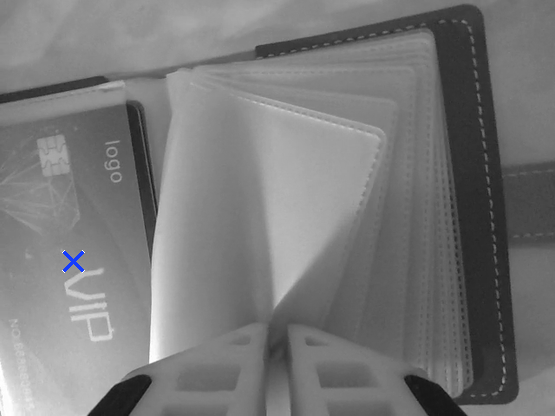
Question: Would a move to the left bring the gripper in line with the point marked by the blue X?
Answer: Yes.

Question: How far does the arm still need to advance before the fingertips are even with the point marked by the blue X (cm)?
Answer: About 1.1 centimeters.

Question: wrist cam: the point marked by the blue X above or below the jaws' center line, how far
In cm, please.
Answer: You need 1.9 centimeters up.

